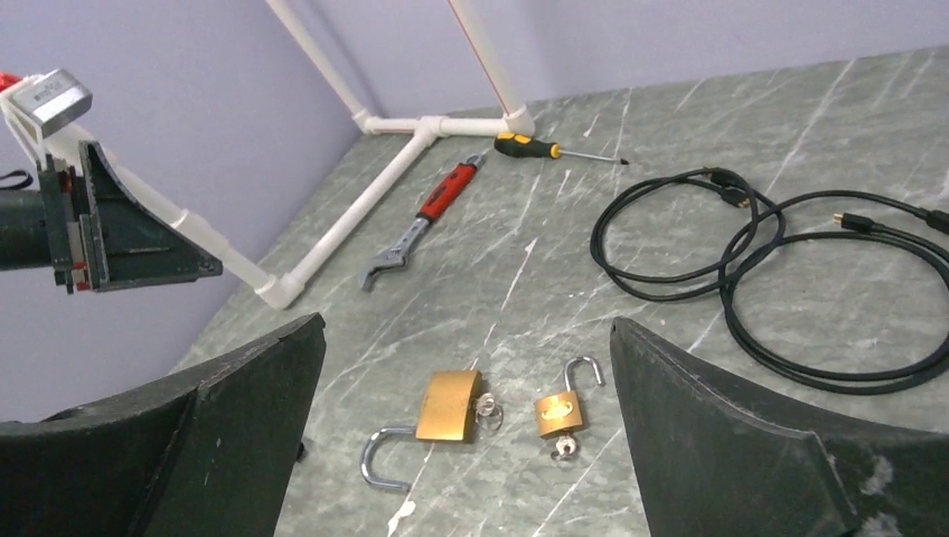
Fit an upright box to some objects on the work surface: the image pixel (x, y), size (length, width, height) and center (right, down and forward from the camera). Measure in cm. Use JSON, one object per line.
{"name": "brass padlock", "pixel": [453, 402], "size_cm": [13.5, 6.7, 1.9], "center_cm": [-4.0, 14.9, 43.6]}

